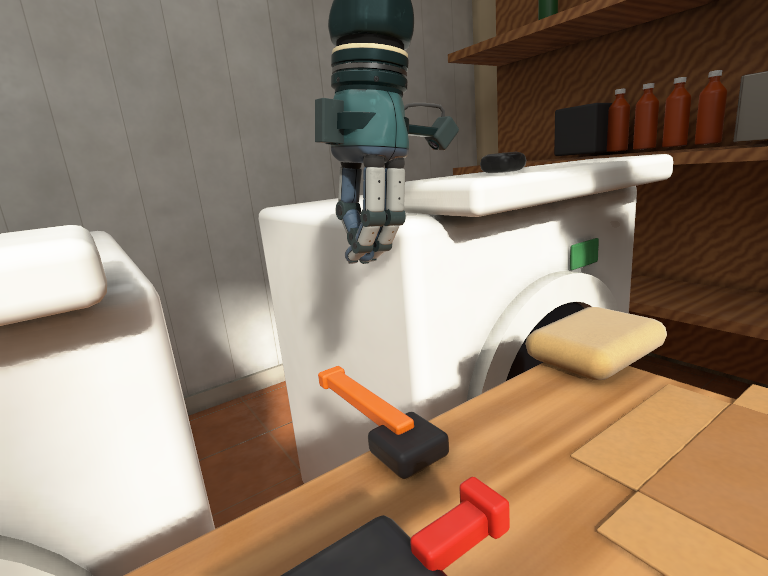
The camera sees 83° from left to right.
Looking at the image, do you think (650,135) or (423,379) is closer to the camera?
(423,379)

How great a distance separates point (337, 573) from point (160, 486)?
1.039ft

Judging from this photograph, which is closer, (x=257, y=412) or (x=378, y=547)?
(x=378, y=547)

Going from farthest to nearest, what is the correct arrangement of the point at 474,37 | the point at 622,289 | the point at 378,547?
the point at 474,37 → the point at 622,289 → the point at 378,547

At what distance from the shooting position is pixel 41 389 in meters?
0.36

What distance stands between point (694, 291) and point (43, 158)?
229.4cm

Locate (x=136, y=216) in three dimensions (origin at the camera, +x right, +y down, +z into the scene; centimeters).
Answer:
(-91.0, -26.3, 160.1)

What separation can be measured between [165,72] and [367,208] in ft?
5.35

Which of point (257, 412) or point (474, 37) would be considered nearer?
point (257, 412)

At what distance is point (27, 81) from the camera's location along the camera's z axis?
1368mm

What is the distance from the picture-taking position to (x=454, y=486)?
316mm

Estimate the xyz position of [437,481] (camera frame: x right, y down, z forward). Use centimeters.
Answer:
(4.0, 14.3, 32.2)

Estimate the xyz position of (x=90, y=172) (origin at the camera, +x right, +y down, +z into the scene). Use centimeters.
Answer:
(-101.1, -39.8, 150.0)

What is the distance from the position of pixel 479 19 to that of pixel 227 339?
205.7cm

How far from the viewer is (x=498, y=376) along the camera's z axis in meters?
0.74

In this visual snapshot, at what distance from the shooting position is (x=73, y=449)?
38.4 centimetres

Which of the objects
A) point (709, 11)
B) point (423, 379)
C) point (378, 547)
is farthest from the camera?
point (709, 11)

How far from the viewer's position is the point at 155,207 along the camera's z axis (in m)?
1.63

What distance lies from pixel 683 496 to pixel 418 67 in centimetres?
227.2

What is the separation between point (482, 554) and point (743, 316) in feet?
4.92

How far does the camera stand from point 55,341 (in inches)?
14.30

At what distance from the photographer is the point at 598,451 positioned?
0.33m

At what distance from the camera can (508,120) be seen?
7.230ft
